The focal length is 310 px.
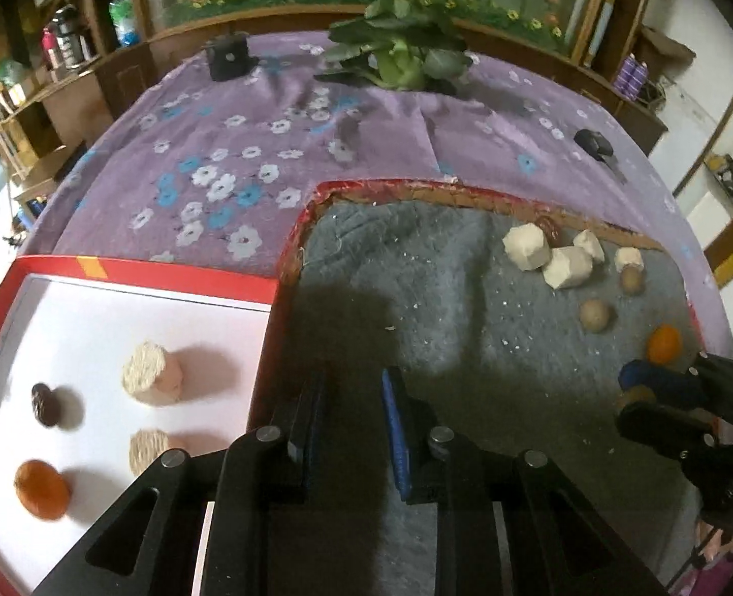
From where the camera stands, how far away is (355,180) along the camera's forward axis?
216mm

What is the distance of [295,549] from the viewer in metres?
0.10

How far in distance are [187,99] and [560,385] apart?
1.544ft

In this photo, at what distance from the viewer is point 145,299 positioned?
0.15 meters

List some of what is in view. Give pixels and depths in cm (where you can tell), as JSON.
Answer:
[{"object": "black cylinder", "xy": [227, 57], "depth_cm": 28.9}, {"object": "leafy green plant", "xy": [396, 62], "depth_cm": 26.9}, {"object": "dark date", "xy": [44, 403]}, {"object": "purple floral cloth", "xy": [234, 174], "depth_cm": 21.6}, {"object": "red tray", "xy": [153, 275], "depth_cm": 14.2}]

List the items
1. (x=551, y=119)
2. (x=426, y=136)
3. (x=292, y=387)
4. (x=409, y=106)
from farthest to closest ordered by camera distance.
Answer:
(x=551, y=119)
(x=409, y=106)
(x=426, y=136)
(x=292, y=387)

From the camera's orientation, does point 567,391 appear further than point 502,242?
No

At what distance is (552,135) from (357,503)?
0.43 meters

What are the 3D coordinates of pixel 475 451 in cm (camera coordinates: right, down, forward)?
(2.9, 4.0, 7.1)

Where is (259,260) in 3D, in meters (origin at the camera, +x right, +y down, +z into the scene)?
(-0.064, -0.023, 0.180)

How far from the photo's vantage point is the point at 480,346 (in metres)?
0.16

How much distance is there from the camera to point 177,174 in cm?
21.6

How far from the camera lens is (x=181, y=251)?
0.18m

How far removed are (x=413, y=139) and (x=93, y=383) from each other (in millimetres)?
305

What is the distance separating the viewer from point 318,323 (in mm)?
157

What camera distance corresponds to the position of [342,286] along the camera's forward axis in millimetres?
168

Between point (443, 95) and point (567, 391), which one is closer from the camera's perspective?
point (567, 391)

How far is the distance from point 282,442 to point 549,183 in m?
0.29
